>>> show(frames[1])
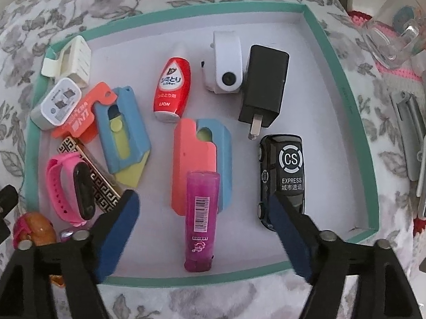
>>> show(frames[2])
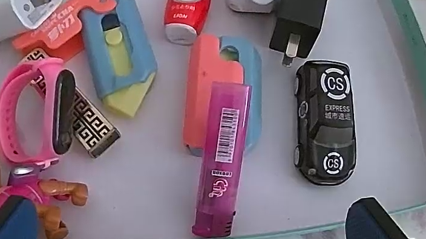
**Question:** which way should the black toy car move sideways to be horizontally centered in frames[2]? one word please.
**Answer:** left

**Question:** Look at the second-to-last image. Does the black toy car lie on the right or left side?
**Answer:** right

